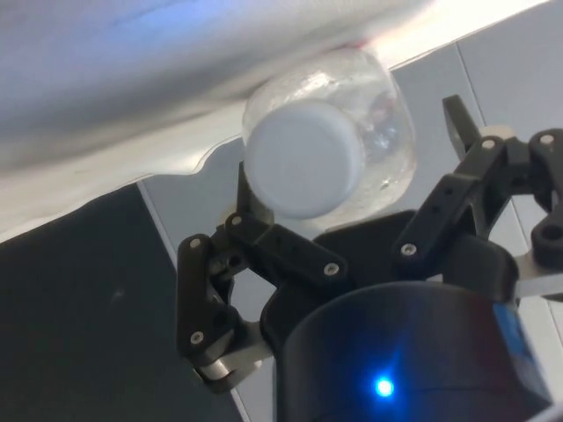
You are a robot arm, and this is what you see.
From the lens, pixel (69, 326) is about 97.3 cm away.
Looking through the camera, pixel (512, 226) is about 104.9 cm away.
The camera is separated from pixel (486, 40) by 100.5 cm.
